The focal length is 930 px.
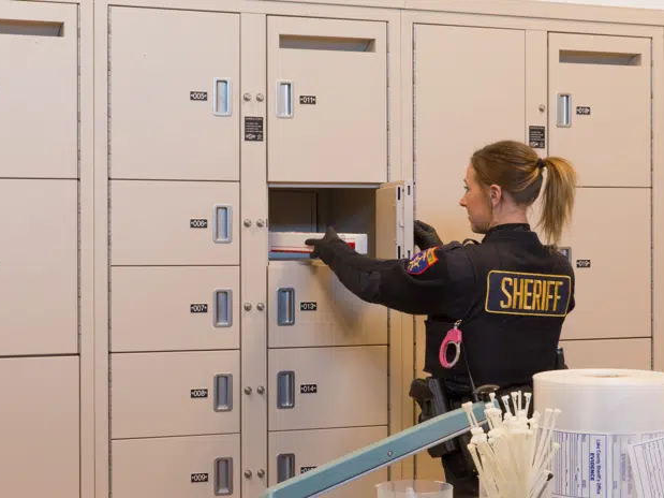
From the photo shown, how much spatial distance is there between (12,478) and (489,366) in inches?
55.8

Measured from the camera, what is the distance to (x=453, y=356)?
89.0 inches

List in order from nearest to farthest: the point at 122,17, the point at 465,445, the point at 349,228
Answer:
the point at 465,445
the point at 122,17
the point at 349,228

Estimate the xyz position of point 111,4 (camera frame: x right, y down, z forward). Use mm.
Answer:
(-638, -704, 2691)

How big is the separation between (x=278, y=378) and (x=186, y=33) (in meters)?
1.07

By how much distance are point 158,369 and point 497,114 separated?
1.34 m

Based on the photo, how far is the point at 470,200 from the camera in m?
2.38

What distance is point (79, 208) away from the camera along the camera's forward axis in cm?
269

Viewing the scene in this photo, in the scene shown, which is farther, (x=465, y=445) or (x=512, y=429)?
(x=465, y=445)

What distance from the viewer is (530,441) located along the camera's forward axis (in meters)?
1.06

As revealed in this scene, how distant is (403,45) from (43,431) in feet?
5.21

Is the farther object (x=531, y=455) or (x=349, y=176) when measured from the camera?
(x=349, y=176)

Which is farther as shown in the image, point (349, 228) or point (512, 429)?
point (349, 228)

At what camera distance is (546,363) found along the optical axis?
2293mm

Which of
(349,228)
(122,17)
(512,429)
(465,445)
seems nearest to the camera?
(512,429)

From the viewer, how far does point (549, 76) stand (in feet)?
10.0

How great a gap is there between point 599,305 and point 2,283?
1.89m

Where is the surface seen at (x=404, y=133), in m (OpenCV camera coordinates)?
(0.23, -0.36, 2.94)

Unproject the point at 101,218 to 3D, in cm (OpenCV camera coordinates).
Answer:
(-67, -9, 269)

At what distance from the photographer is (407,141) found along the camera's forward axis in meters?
2.94

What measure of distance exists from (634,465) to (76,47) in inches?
82.6

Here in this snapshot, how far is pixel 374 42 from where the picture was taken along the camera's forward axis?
291 centimetres

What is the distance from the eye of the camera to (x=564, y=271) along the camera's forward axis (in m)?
2.33
